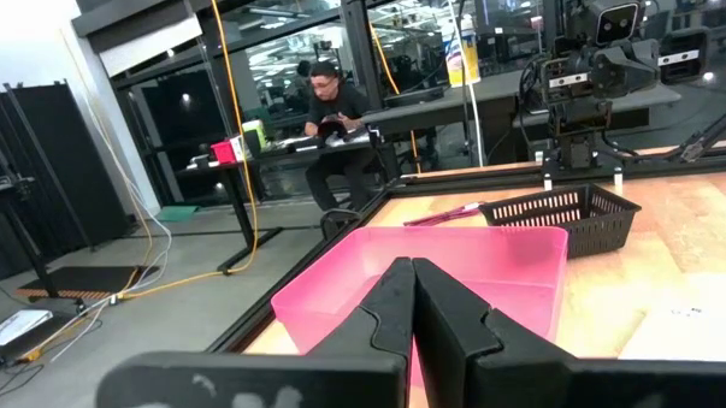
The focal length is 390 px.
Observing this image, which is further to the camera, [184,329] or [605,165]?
[184,329]

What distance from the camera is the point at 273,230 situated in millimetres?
3403

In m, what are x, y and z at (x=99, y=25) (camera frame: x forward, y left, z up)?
(3.337, 2.248, 1.520)

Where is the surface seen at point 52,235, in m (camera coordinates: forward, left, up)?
(3.793, 3.037, -0.307)

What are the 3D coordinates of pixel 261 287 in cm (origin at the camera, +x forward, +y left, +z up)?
(243.0, 63.1, -52.0)

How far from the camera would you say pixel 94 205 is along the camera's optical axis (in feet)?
12.80

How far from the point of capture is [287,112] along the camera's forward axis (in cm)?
369.0

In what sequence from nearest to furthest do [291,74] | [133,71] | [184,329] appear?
1. [184,329]
2. [291,74]
3. [133,71]

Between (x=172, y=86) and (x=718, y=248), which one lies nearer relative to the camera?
(x=718, y=248)

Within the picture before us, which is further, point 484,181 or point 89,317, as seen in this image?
point 89,317

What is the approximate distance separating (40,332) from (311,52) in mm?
2865

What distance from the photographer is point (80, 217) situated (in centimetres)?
377.6

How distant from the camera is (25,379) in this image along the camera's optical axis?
79.63 inches

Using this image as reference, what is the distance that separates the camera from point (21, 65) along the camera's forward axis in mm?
3437

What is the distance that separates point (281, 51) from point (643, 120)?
318.8 centimetres

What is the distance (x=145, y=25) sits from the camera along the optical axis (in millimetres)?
3386

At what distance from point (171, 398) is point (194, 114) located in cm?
439.5

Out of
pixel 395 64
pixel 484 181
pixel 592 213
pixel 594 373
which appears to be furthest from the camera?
pixel 395 64

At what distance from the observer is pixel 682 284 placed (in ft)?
1.21

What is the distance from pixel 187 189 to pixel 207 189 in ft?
0.89

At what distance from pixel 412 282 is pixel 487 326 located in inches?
0.98

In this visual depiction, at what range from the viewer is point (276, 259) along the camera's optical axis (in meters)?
2.82

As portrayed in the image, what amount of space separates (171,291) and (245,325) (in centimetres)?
254.9
